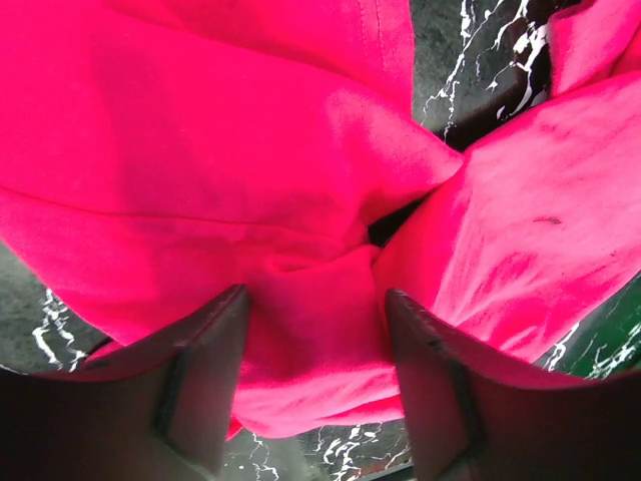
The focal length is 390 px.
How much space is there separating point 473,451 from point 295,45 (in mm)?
133

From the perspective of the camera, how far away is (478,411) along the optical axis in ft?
0.198

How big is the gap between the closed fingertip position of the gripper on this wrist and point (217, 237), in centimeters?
4.4

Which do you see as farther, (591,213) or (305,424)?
(591,213)

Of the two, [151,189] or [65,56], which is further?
[151,189]

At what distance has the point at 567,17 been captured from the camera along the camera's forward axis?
0.533ft

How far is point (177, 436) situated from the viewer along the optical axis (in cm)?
7.7

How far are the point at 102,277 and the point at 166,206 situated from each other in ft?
0.110

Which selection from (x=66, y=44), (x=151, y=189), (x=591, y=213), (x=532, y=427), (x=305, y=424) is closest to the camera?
(x=532, y=427)

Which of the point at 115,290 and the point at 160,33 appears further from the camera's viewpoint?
the point at 115,290

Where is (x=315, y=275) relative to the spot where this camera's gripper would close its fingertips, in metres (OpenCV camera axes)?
(0.000, -0.007, 0.002)

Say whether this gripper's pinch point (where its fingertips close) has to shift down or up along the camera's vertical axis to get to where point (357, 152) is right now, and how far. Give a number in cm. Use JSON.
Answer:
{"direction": "up", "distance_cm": 5.5}

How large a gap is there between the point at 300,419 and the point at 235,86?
137mm

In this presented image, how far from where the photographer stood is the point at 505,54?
0.175m

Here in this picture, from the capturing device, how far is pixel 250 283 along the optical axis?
5.86 inches

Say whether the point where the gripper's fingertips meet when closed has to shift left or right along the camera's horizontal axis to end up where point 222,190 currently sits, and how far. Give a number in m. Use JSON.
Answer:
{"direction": "left", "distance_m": 0.035}

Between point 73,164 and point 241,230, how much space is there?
61mm

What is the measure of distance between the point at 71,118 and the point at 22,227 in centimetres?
3.9

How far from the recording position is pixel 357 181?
6.38 inches

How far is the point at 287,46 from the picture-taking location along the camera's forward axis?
138mm

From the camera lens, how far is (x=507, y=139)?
186 millimetres

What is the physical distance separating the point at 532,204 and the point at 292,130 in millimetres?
151

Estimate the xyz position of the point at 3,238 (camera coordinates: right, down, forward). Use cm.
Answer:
(-10.4, -0.2, 12.6)

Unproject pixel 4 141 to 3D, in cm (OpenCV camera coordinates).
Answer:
(-9.8, -3.2, 11.9)

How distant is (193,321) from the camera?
0.335 ft

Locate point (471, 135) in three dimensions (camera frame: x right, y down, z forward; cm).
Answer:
(7.4, -5.4, 19.3)

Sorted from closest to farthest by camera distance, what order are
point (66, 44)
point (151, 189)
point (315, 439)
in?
1. point (66, 44)
2. point (151, 189)
3. point (315, 439)
